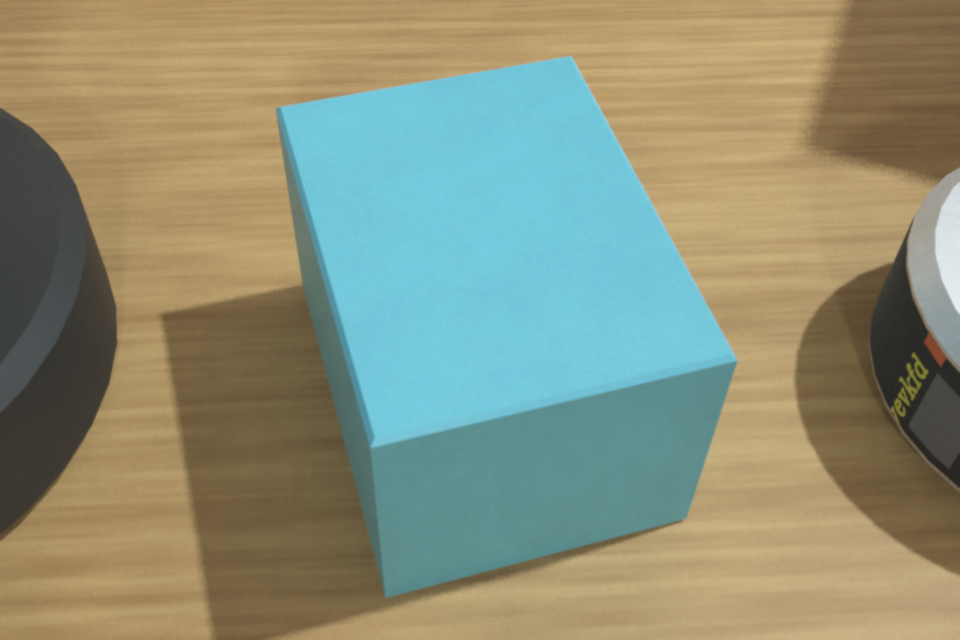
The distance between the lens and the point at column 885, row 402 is 23.6 cm.
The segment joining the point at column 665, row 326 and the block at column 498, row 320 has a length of 2.7 cm.
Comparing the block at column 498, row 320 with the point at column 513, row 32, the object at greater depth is the point at column 513, row 32.
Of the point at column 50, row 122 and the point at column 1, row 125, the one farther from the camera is the point at column 50, row 122.
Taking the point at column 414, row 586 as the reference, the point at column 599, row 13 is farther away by 11.4 cm.
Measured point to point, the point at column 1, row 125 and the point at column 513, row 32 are 14.1 cm apart.
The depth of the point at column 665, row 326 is 18.6 cm.
